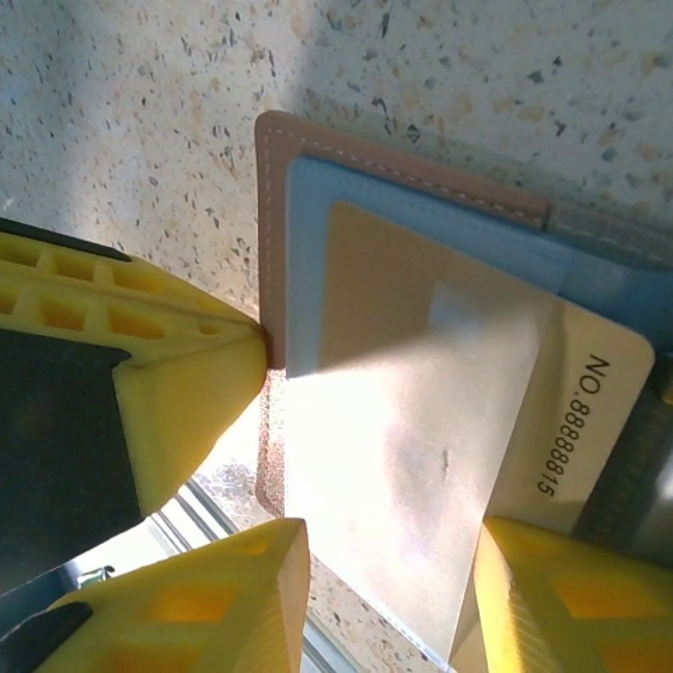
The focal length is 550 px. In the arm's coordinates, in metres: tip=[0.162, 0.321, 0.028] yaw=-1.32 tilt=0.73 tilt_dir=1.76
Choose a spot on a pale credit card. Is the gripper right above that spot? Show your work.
Pale credit card: pixel (436, 405)
Going straight down, the gripper lands at: (426, 516)
Gap right in the image ≈ 0.002 m
Gap up in the image ≈ 0.023 m
Image right, in the arm's axes = (cos(yaw), sin(yaw)) = (cos(-1.32), sin(-1.32)) = (0.248, -0.969)
Image up, in the arm's axes = (-sin(yaw), cos(yaw)) = (0.969, 0.248)
Move = gap right × image right + gap up × image up = 0.002 × (0.248, -0.969) + 0.023 × (0.969, 0.248) = (0.023, 0.004) m
Target = tip + move = (0.162, 0.321) + (0.023, 0.004) = (0.185, 0.325) m
Length of the move = √(0.023² + 0.004²) = 0.023 m
Lined up (within 0.02 m)? 0.023 ≥ 0.02, so no
